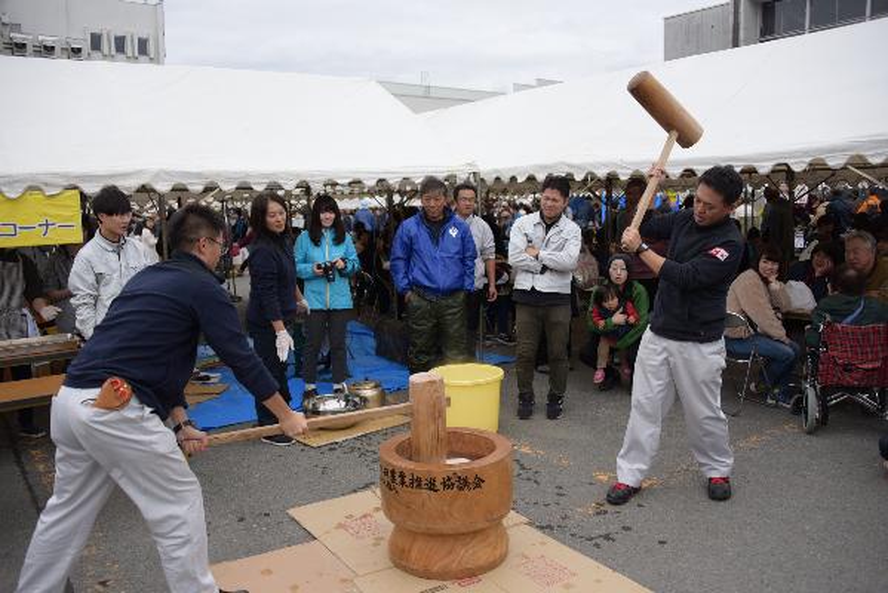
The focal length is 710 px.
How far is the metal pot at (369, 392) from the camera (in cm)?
599.8
